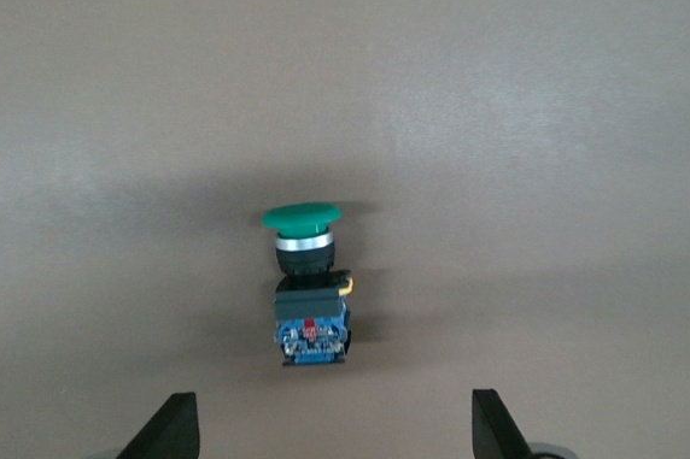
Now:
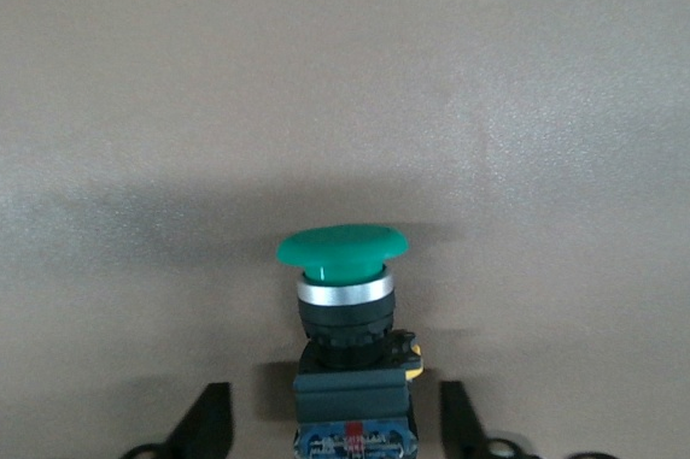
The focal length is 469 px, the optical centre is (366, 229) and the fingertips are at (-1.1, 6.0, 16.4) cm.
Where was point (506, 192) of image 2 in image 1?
[408, 180]
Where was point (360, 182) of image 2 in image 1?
[310, 173]
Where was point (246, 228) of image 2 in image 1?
[244, 205]
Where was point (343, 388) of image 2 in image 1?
[301, 298]
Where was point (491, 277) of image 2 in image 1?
[400, 236]
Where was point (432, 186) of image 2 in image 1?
[358, 176]
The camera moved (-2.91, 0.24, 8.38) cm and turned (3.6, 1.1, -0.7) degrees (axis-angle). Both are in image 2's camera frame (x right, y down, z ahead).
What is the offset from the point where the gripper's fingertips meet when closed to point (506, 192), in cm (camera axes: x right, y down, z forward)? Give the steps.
In image 1: (408, 180)
Lens distortion: small
With the camera's turn undone = (408, 180) rotated by (-3.6, -1.1, 0.7) degrees = (399, 210)
Parallax in x = 399 − 506 = -107 px
Pixels from centre = 399 − 366 = 33 px
Depth = (focal length × move right − pixels from centre × move ahead) / parallax = (469 × (-2.91) − 33 × 8.38) / (-107) = (-1364.79 − 276.54) / (-107) = -1641.33 / (-107) = 15.3 cm
Right of the camera = (x − centre x) × depth / focal length = (506 − 366) × 15.3 / 469 = 4.6 cm
Down from the camera = (y − centre y) × depth / focal length = (192 − 229) × 15.3 / 469 = -1.2 cm
Offset = (right, down, depth) − fingertips = (4.6, -1.2, 15.3) − (-1.1, 6.0, 16.4) = (5.7, -7.2, -1.1) cm
Between the fingers? no
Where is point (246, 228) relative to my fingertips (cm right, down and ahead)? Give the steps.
In image 1: (244, 205)
Lens distortion: small, but the parallax is too slight for a reliable depth
Depth ≈ 15.6 cm
Right of the camera = (x − centre x) × depth / focal length = (246 − 366) × 15.6 / 469 = -4.0 cm
Down from the camera = (y − centre y) × depth / focal length = (228 − 229) × 15.6 / 469 = 0.0 cm
Offset = (right, down, depth) − fingertips = (-4.0, 0.0, 15.6) − (-1.1, 6.0, 16.4) = (-2.9, -6.0, -0.8) cm
Between the fingers? no
